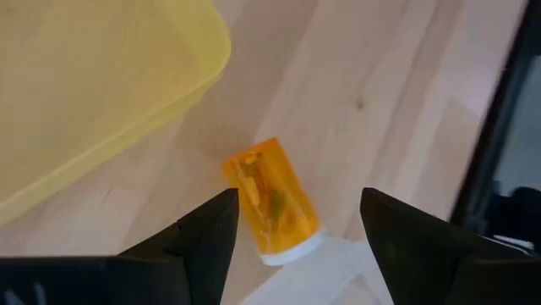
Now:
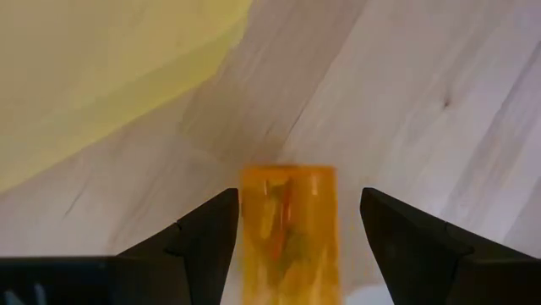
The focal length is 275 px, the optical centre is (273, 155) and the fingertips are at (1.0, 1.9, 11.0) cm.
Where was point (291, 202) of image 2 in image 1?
[262, 172]
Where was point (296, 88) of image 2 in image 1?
[256, 103]
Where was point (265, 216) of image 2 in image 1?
[250, 190]
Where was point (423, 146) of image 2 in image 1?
[347, 137]
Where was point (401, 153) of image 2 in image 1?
[332, 143]
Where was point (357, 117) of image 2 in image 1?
[300, 120]
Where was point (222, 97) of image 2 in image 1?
[205, 114]
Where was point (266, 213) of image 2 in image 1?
[250, 188]
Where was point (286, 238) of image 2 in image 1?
[270, 199]
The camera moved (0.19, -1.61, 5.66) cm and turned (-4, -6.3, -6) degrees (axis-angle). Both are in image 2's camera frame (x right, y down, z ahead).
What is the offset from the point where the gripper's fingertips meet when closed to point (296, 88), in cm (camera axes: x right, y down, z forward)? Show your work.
Same point in image 1: (256, 103)
Lens distortion: small
Without the rotation = (256, 103) rotated by (4, 6.3, 6) degrees = (293, 83)
Shift in y = 83 - 88 = -5 px, too small to triangulate
Estimated depth ≈ 12.9 cm
Right of the camera = (x - centre x) * depth / focal length = (296 - 273) * 12.9 / 275 = 1.1 cm
Down from the camera = (y - centre y) * depth / focal length = (88 - 155) * 12.9 / 275 = -3.1 cm
From the fingertips = (right, down, depth) - fingertips = (1.1, -3.1, 12.9) - (1.0, 1.9, 11.0) = (0.1, -5.0, 1.9) cm
Would closing now pinch that exact spot? no
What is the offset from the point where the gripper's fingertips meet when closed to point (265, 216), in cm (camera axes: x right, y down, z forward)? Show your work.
Same point in image 1: (250, 190)
Lens distortion: small
Without the rotation = (250, 190) rotated by (4, 6.3, 6) degrees = (278, 170)
Shift in y = 170 - 216 = -46 px
Pixels from centre = 170 - 155 = 15 px
Depth = (focal length * move down - pixels from centre * move ahead) / shift = (275 * (-1.61) - 15 * 5.66) / (-46) = (-442.75 - 84.9) / (-46) = -527.65 / (-46) = 11.5 cm
Right of the camera = (x - centre x) * depth / focal length = (265 - 273) * 11.5 / 275 = -0.3 cm
Down from the camera = (y - centre y) * depth / focal length = (216 - 155) * 11.5 / 275 = 2.6 cm
From the fingertips = (right, down, depth) - fingertips = (-0.3, 2.6, 11.5) - (1.0, 1.9, 11.0) = (-1.3, 0.7, 0.5) cm
Would closing now pinch that exact spot? yes
